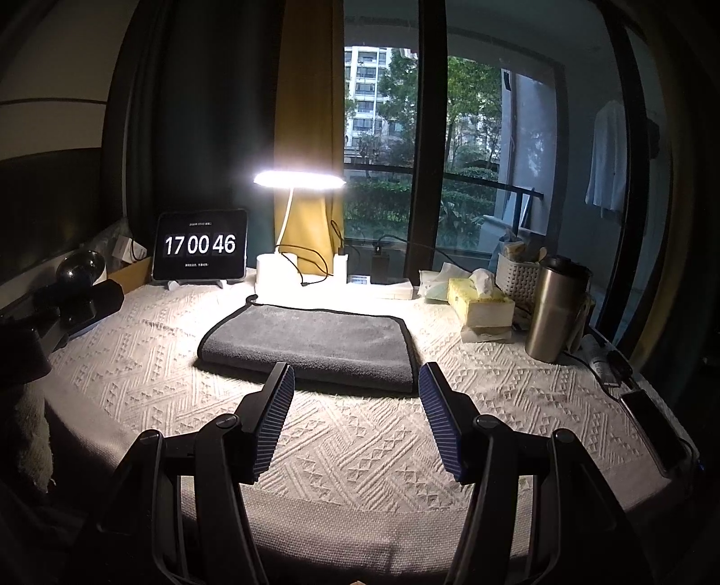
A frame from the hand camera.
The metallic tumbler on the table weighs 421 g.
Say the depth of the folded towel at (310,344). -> about 393 millimetres
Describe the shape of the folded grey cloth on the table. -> It is roughly rectangular with rounded corners.
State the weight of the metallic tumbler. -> The metallic tumbler weighs 421 g.
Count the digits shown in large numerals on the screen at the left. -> Six digits
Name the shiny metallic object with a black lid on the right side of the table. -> A tumbler
